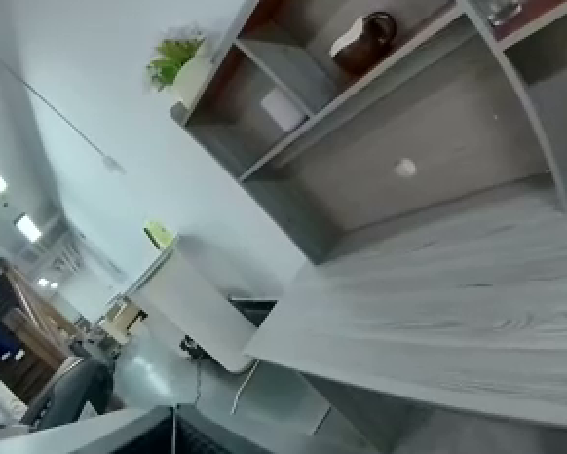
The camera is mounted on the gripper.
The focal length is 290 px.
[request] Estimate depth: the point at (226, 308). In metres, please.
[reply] 1.465 metres
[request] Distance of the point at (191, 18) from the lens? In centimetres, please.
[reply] 65.8 centimetres
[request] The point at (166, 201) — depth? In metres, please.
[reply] 1.530 metres
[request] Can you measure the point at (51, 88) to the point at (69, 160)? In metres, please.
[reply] 0.816 metres
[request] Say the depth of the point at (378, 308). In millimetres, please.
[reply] 566 millimetres
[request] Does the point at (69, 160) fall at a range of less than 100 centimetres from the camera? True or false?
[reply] False
